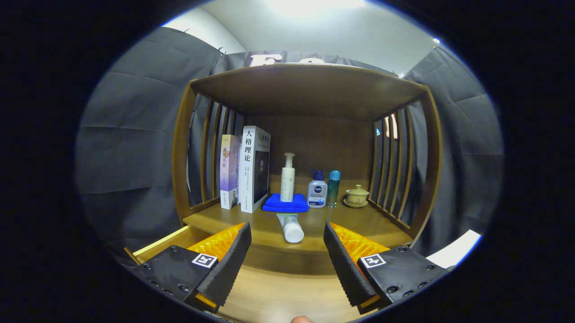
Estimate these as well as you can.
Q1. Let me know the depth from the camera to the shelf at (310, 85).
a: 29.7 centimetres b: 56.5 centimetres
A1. a

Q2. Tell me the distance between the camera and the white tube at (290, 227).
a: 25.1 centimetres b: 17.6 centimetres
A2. a

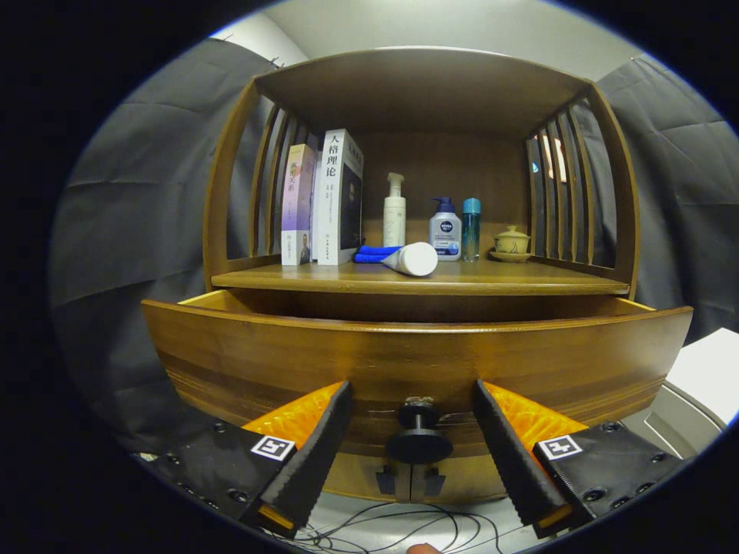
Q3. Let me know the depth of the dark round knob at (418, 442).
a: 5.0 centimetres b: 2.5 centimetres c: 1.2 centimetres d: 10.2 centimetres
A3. d

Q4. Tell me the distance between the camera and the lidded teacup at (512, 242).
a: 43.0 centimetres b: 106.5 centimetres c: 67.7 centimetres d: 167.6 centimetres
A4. a

